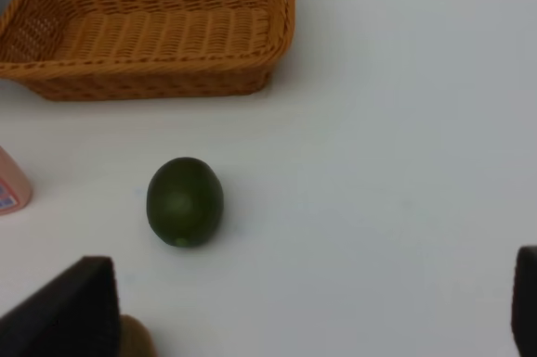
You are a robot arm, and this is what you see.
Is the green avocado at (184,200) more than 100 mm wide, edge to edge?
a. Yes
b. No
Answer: b
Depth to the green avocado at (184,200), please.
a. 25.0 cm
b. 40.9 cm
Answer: b
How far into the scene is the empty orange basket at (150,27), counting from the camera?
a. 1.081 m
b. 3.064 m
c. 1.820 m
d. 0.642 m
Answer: d
